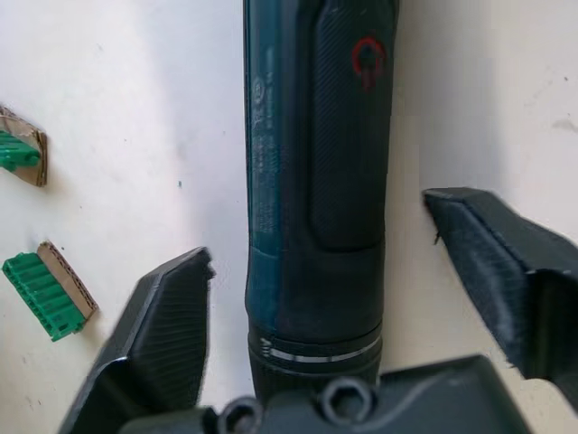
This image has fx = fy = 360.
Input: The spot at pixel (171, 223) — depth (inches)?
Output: I'd estimate 5.7 in.
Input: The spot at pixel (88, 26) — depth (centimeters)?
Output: The depth is 13.7 cm.
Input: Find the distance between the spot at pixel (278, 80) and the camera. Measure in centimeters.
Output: Roughly 7.8 cm.
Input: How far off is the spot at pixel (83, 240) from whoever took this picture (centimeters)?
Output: I'd estimate 17.6 cm.
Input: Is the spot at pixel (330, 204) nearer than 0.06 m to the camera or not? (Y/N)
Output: N
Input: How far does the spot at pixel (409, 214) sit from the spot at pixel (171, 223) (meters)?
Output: Around 0.094 m, point to point.
